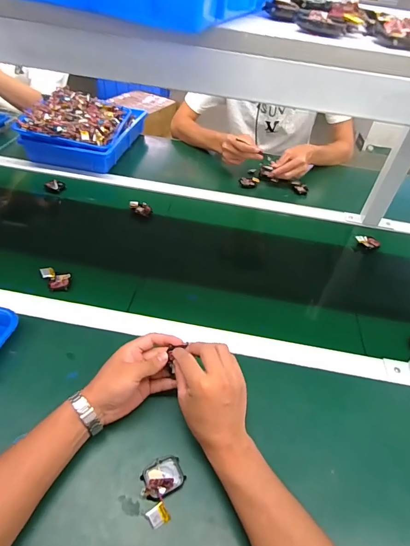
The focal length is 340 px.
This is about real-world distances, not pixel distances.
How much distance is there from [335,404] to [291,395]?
0.064m

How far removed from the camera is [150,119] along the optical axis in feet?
7.729

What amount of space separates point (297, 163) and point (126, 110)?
53.8cm

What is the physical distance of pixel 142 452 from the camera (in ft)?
1.430

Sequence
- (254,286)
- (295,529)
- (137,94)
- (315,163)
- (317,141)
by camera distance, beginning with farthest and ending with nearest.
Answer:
(137,94)
(254,286)
(317,141)
(315,163)
(295,529)

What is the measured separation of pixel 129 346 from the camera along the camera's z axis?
464 mm

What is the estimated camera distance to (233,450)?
1.257 feet

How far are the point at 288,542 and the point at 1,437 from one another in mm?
390

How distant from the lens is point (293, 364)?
0.539m

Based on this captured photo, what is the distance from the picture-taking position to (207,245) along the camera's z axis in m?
1.255

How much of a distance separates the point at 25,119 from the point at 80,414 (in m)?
0.771

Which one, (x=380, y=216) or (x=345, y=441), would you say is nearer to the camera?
(x=345, y=441)

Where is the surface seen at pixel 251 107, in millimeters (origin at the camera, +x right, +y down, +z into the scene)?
(143, -506, 1050)

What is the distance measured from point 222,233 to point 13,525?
3.270ft

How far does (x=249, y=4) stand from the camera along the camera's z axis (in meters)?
0.339

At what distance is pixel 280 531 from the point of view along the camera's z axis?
1.113 feet

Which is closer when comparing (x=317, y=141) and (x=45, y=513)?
(x=45, y=513)

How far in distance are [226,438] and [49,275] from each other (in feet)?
1.362

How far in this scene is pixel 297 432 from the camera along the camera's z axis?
483 mm

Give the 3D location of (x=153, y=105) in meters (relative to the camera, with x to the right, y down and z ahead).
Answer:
(-0.354, -1.156, 2.367)

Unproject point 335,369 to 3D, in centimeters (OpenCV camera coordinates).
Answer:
(20.1, 15.0, 53.2)

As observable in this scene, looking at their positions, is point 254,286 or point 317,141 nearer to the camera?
point 317,141

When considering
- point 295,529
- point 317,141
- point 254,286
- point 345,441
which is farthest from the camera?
point 254,286
